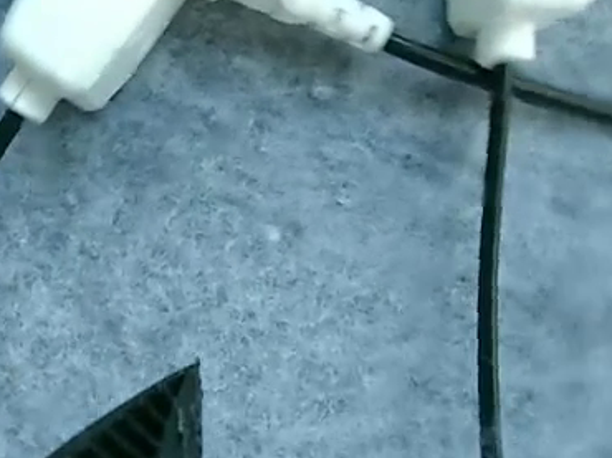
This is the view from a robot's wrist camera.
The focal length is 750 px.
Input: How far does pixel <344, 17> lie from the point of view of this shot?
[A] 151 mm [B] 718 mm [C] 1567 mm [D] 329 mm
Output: [A] 151 mm
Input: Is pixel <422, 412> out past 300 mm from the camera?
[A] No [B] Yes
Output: [A] No
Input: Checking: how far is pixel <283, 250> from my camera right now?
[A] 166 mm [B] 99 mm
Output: [A] 166 mm
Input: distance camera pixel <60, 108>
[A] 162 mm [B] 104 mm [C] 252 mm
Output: [A] 162 mm
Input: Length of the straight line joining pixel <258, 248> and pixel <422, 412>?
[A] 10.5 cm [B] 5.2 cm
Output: [B] 5.2 cm
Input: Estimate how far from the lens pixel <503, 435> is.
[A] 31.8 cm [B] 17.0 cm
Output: [B] 17.0 cm
